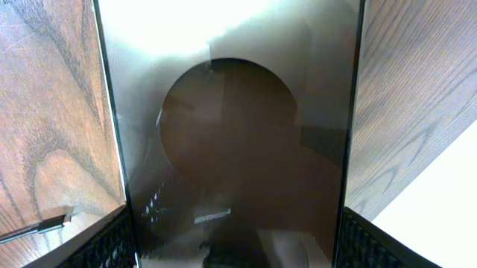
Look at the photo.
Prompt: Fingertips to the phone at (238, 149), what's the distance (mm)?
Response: 33

